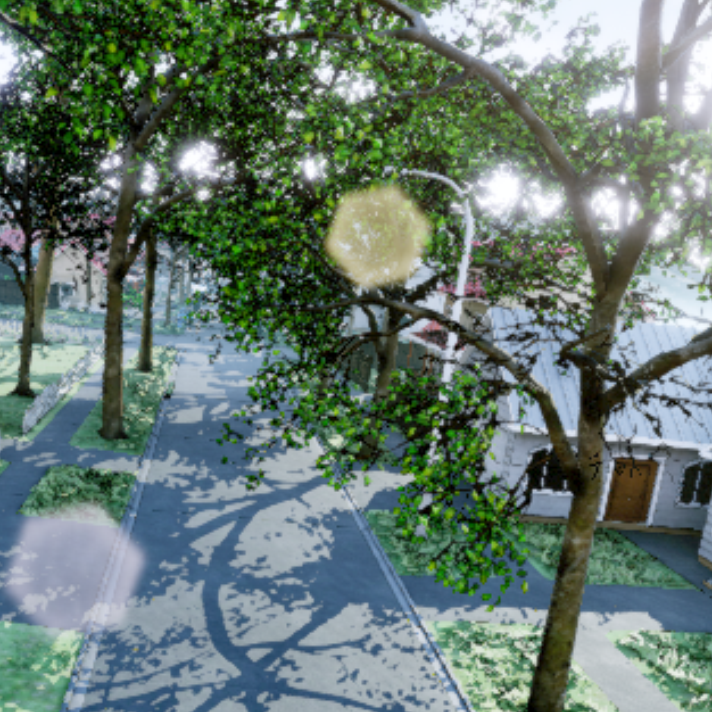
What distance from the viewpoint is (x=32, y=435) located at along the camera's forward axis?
25231 millimetres

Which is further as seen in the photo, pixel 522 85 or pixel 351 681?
pixel 522 85

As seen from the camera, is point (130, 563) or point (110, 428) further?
point (110, 428)

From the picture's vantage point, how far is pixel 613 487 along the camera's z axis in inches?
957

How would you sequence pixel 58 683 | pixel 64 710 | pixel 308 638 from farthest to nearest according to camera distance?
pixel 308 638
pixel 58 683
pixel 64 710

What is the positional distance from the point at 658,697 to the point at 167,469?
15.6 m

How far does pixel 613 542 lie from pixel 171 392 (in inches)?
884

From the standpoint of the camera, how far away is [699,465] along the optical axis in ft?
81.4

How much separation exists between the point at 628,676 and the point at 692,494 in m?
11.0

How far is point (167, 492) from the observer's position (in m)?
21.9

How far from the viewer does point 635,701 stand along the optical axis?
14487 millimetres

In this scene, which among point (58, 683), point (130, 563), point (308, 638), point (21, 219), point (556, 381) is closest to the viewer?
point (58, 683)

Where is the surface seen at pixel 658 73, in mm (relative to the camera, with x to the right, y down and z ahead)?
(3438, -3281, 9306)

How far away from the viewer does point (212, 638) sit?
1408 centimetres

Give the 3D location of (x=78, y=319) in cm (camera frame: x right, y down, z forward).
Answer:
(-2461, -312, 6115)

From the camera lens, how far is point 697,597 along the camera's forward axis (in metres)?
19.9

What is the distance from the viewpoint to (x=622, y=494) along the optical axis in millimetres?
24456

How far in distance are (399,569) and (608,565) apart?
6170mm

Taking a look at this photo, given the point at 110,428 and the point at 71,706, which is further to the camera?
the point at 110,428

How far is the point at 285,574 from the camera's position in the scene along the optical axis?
17.6 m

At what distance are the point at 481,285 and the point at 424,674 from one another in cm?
2980

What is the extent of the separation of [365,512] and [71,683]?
40.7 feet

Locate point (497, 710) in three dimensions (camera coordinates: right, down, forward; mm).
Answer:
(2418, 6389, 13357)
